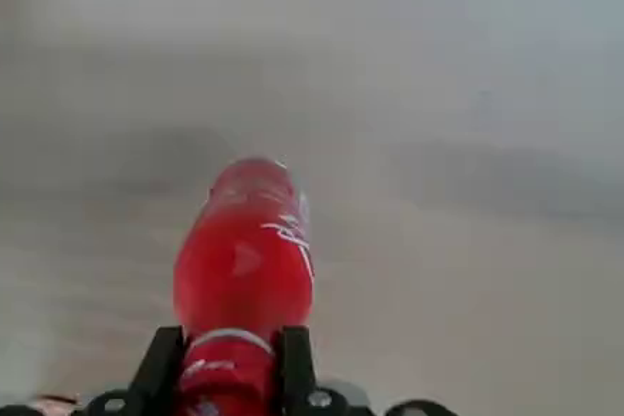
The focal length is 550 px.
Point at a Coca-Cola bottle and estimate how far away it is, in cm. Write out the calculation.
Pixel: (243, 288)
Edge pixels: (176, 316), (308, 317)
Size in the image = √((308 - 176)² + (317 - 316)²) = 132 px
Real size ≈ 4.1 cm
Depth = focal length · real size / size in the image = 550 · 4.1 / 132 = 17.1 cm
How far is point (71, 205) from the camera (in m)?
0.522
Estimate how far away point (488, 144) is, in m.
0.431
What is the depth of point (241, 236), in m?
0.179
